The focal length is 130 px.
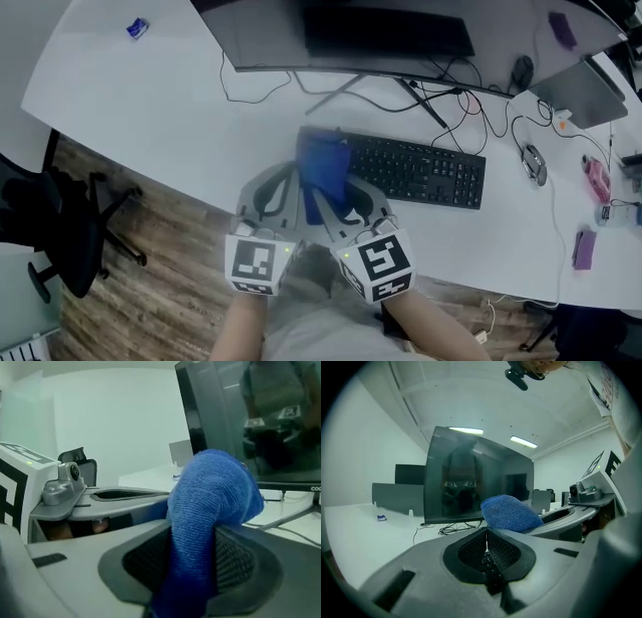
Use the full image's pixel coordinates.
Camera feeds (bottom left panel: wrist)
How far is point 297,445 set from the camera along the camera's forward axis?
0.441ft

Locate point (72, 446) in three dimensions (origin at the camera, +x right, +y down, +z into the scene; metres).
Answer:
(-1.316, -0.554, 1.707)

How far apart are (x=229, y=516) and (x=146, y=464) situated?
203.6cm

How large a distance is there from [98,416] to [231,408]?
206.4cm

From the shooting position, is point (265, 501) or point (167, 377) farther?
point (167, 377)

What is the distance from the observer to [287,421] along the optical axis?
0.132 metres

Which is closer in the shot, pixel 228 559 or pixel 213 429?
pixel 228 559

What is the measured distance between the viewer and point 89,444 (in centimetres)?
177.1

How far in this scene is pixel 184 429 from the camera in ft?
6.859

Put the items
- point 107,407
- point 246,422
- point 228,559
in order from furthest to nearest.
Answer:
point 107,407, point 246,422, point 228,559

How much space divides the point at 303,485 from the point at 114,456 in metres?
2.052

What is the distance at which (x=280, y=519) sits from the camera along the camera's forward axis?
219 mm

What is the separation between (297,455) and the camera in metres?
0.141

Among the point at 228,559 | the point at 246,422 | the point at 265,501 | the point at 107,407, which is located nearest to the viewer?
the point at 228,559

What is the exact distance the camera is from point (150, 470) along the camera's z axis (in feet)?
4.574

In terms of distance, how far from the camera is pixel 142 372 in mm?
1695

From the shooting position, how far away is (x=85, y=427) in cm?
169.1

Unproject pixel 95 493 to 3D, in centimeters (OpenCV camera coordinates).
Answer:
(-7.6, 0.6, 15.2)

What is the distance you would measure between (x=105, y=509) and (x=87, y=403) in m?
2.238

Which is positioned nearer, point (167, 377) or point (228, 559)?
point (228, 559)

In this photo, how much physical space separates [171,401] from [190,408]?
210.5 cm

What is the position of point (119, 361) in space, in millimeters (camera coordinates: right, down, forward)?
(-853, -2106, 1556)

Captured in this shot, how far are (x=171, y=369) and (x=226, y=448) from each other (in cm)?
268.3
